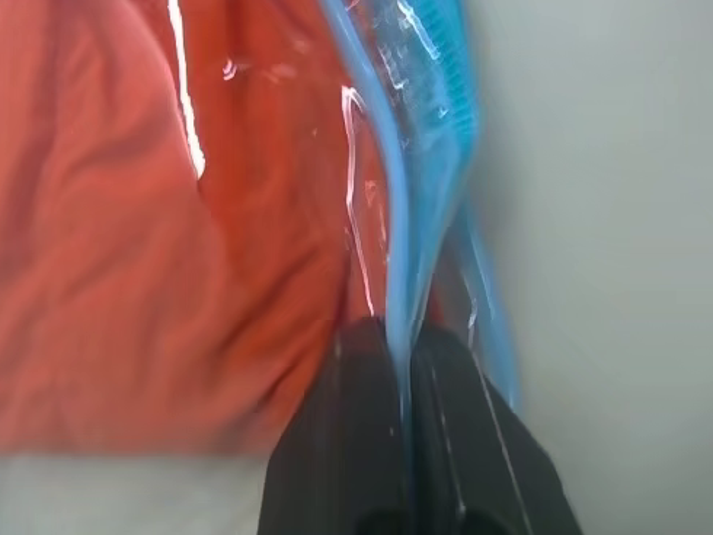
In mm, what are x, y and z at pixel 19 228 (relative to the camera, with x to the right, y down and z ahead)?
(-90, -10, 151)

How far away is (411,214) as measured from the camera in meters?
0.094

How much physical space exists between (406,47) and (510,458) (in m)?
0.074

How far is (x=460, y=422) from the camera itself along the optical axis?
0.216 ft

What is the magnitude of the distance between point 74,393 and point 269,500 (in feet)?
0.335

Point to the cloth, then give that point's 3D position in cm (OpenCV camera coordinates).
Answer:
(104, 210), at (-6.1, -1.4, 13.9)

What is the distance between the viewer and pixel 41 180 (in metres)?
0.149

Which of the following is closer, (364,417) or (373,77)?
(364,417)

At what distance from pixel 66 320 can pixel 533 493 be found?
123mm

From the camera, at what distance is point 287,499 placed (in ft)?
0.194

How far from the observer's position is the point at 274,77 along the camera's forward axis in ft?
0.390

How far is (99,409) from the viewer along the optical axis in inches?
5.43

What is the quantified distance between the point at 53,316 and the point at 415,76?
107mm

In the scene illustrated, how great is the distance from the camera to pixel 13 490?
0.171 metres

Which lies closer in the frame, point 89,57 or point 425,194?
point 425,194

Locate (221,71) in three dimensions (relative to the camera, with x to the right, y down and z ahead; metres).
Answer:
(-0.029, -0.042, 0.125)

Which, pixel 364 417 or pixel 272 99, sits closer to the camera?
pixel 364 417

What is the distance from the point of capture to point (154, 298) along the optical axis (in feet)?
0.418
